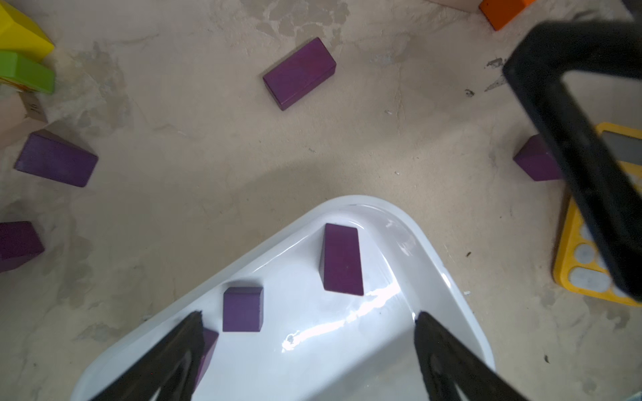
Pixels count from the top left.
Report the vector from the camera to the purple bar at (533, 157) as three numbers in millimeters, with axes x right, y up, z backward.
(189, 29, -189)
